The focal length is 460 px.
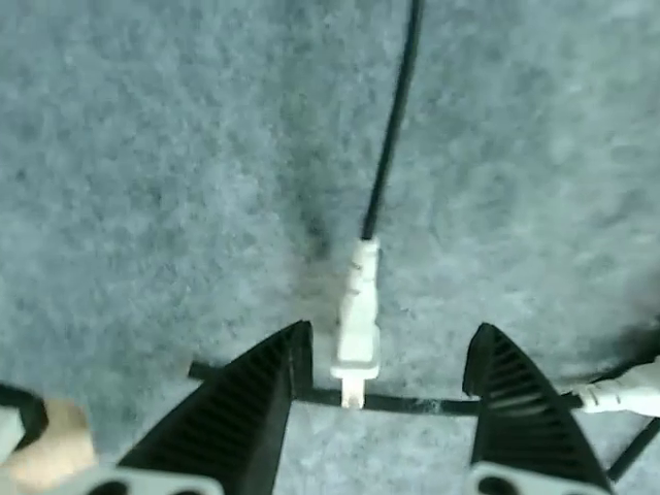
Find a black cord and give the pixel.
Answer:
(465, 404)

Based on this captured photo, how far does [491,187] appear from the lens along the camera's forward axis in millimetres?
139

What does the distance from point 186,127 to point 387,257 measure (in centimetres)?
6.7

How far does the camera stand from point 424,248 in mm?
141

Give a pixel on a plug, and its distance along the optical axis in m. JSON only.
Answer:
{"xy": [356, 310], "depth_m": 0.128}

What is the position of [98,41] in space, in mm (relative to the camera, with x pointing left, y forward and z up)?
(57, 110, 48)

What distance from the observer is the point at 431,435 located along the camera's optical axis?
0.543 feet

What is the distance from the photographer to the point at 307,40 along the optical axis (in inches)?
4.65

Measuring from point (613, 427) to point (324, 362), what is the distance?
120 millimetres

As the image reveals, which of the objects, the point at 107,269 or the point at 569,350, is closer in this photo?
the point at 107,269

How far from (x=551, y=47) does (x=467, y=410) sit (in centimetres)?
11.6

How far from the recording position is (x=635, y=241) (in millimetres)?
154

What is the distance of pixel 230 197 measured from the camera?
0.128 meters

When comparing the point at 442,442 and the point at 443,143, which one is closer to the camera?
the point at 443,143

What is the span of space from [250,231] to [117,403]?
2.58 inches

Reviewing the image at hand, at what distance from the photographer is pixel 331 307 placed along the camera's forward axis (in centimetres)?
14.3

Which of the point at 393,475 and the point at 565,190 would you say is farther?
the point at 393,475

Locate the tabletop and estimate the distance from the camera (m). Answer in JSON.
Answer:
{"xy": [156, 155], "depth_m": 0.121}

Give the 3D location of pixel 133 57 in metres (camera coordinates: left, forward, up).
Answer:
(0.050, 0.112, 0.046)

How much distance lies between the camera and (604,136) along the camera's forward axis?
0.140 m
